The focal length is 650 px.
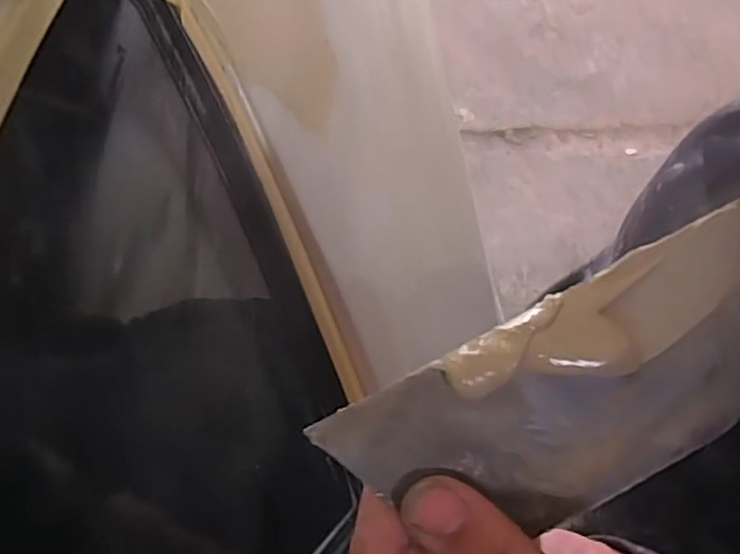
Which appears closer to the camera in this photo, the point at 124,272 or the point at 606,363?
the point at 606,363

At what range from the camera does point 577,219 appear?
5.736 ft

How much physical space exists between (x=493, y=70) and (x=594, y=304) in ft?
6.646

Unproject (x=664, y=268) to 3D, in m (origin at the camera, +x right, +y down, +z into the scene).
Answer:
(0.087, -0.002, 0.192)

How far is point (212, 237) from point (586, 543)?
186 millimetres

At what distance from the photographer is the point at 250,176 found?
0.275 metres

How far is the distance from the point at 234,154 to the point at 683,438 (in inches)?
7.86

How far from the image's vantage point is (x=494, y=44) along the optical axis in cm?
211.7

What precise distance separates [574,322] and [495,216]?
163.6 cm

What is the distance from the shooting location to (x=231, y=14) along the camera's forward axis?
11.39 inches

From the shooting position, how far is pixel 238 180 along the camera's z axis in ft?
0.883

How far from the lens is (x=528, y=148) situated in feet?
6.356

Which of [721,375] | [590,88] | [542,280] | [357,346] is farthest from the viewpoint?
[590,88]

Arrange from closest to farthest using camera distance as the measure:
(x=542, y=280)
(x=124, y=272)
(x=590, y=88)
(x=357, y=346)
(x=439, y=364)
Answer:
1. (x=439, y=364)
2. (x=124, y=272)
3. (x=357, y=346)
4. (x=542, y=280)
5. (x=590, y=88)

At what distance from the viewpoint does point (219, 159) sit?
26.4 cm

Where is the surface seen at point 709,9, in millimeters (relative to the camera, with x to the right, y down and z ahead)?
(1129, -891, 2171)

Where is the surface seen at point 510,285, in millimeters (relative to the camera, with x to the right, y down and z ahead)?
(379, 22, 1745)

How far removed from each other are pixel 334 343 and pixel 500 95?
6.223 ft

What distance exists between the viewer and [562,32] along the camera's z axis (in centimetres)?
215.5

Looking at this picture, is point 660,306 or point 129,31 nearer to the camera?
point 660,306

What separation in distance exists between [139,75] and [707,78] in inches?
85.06

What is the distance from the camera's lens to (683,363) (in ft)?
0.676

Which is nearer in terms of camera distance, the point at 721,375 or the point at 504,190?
the point at 721,375
